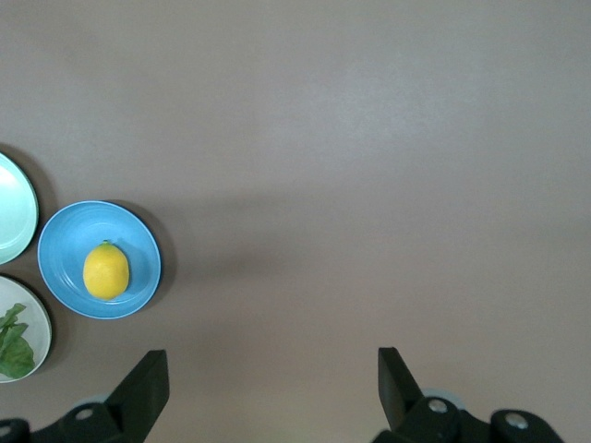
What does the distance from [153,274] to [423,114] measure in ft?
1.61

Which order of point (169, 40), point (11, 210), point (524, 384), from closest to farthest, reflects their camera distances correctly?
point (169, 40)
point (11, 210)
point (524, 384)

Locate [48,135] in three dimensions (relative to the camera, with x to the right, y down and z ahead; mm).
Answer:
(-391, -138, 555)

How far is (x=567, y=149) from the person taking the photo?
54.3 centimetres

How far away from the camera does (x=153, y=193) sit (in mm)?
570

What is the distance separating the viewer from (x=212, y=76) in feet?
1.75

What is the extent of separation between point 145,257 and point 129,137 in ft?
0.63

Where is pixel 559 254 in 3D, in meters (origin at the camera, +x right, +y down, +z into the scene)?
(0.425, 0.051, 0.575)

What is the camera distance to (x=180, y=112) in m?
0.55

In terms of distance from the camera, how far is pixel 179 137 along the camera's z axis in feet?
1.81

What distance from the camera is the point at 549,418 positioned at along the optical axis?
633 mm

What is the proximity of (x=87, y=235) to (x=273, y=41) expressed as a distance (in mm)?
426

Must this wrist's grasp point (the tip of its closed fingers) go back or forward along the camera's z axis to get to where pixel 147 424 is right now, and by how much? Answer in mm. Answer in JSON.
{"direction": "back", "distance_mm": 35}

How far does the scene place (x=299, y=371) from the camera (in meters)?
0.63

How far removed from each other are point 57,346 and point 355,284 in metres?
0.54

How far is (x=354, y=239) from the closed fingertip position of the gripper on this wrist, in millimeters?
428

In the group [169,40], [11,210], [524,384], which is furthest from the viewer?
[524,384]

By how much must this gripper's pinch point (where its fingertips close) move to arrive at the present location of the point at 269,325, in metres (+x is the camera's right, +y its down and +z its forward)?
(-0.038, 0.115, 0.446)

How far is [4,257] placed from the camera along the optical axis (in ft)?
1.88

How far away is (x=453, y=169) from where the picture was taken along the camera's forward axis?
1.812 ft

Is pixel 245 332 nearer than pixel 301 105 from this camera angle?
No

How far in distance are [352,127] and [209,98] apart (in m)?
0.22

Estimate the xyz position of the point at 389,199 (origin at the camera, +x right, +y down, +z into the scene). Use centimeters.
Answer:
(14.4, -3.7, 56.4)

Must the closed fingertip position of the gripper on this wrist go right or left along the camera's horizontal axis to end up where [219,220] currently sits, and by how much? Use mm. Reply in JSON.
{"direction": "left", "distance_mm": 115}

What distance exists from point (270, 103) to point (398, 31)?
21.4 centimetres

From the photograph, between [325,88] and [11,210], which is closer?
[325,88]
